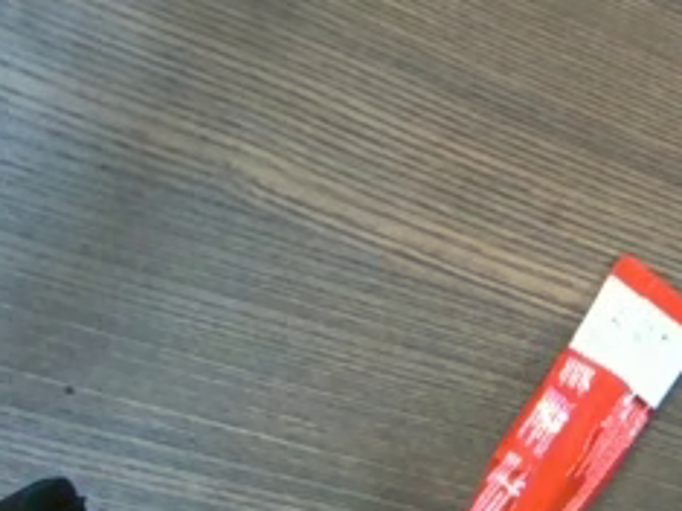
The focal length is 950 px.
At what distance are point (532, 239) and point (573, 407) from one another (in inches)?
1.92

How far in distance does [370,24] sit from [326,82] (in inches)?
0.82

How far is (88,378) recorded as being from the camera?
0.857 feet

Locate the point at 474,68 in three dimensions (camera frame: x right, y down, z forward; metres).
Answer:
(0.038, -0.054, 0.269)

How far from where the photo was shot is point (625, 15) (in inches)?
10.65

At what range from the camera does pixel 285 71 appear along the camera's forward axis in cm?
26.7

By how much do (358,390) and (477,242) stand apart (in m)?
0.052

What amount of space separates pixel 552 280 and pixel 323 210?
6.7cm

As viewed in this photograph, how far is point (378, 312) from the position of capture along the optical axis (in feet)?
0.866

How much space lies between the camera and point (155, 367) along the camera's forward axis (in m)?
0.262

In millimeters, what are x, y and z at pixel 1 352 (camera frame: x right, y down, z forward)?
(-81, 23, 261)

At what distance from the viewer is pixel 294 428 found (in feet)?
0.859

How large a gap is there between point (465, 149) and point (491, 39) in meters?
0.034

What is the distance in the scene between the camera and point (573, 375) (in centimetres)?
25.5

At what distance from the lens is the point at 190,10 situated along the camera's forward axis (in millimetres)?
267

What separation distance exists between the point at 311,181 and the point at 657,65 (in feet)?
0.354

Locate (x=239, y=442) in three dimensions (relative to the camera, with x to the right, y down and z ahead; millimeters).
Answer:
(-25, 48, 261)

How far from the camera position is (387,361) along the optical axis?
0.263 meters
